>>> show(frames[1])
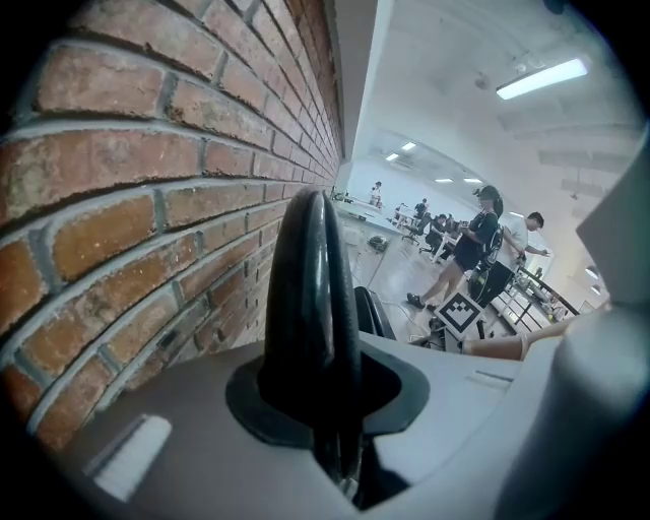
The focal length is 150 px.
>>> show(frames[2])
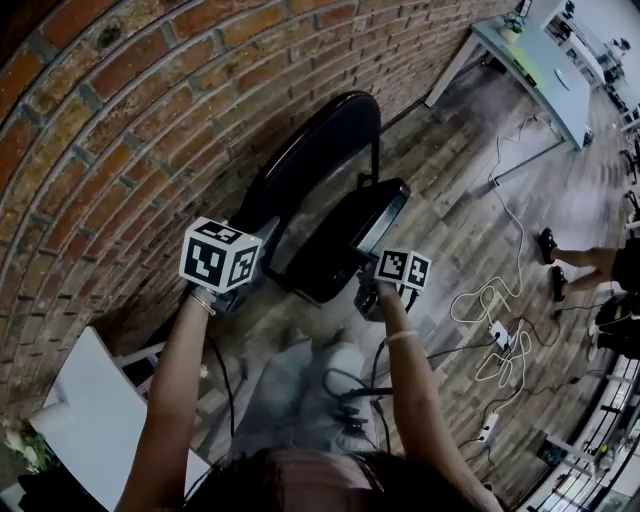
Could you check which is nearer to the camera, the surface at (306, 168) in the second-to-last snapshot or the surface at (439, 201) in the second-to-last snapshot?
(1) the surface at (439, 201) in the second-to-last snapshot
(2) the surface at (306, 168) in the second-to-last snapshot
(2) the surface at (306, 168) in the second-to-last snapshot
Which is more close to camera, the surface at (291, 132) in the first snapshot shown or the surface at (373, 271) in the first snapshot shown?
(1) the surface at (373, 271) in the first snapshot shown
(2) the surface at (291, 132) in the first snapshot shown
(2) the surface at (291, 132) in the first snapshot shown
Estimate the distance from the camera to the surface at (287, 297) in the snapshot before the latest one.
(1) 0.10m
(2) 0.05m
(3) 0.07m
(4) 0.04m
(3) 0.07m
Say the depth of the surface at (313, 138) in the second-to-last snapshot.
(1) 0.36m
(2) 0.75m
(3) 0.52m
(3) 0.52m
